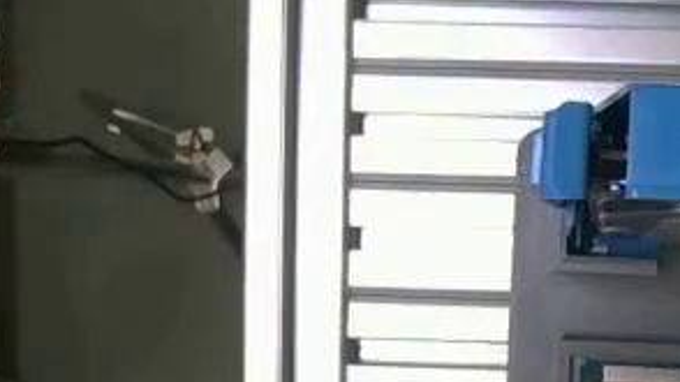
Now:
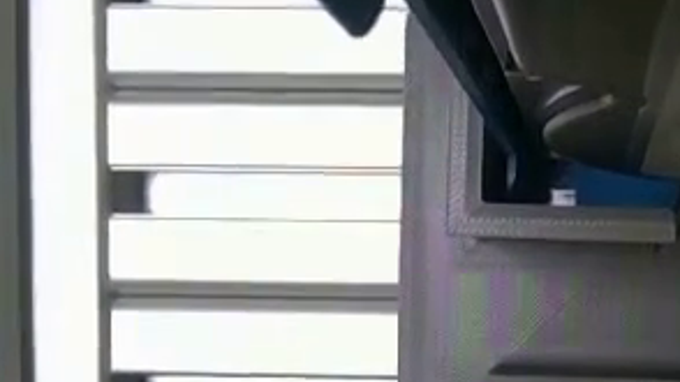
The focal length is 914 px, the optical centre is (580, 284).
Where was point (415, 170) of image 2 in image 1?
[522, 237]
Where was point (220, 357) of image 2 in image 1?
[408, 330]
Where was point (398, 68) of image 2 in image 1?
[511, 174]
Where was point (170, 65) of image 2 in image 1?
[384, 170]
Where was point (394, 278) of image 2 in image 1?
[506, 289]
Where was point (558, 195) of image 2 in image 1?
[597, 247]
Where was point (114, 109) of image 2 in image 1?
[352, 193]
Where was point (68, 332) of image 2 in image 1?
[324, 315]
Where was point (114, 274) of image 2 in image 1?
[350, 284]
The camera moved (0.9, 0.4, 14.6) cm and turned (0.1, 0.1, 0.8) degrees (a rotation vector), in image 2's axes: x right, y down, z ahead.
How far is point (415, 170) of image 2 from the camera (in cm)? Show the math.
In image 1: (522, 237)
Lens distortion: small
With the camera's turn undone = (522, 237) rotated by (-0.1, -0.1, -0.8) degrees = (520, 239)
Parallax in x = 520 - 415 = 105 px
Pixels from centre = 520 - 580 = -60 px
Depth = (focal length · move right - pixels from centre · move ahead) / parallax = (914 · 0.9 - (-60) · 14.6) / 105 = (822.6 - (-876)) / 105 = 1698.6 / 105 = 16.2 cm
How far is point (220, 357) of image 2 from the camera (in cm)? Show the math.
In image 1: (408, 330)
Lens distortion: small
With the camera's turn undone = (408, 330) rotated by (-0.1, -0.1, -0.8) degrees = (407, 334)
Parallax in x = 407 - 220 = 187 px
Pixels from centre = 407 - 580 = -173 px
Depth = (focal length · move right - pixels from centre · move ahead) / parallax = (914 · 0.9 - (-173) · 14.6) / 187 = (822.6 - (-2525.8)) / 187 = 3348.4 / 187 = 17.9 cm
